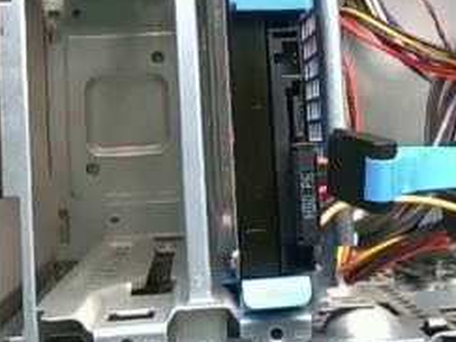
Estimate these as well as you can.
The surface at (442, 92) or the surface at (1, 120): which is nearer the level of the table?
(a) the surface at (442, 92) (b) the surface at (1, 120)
(a) the surface at (442, 92)
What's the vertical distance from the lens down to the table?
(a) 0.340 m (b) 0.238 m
(a) 0.340 m
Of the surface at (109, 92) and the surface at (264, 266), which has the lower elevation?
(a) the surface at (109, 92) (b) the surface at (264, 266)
(a) the surface at (109, 92)
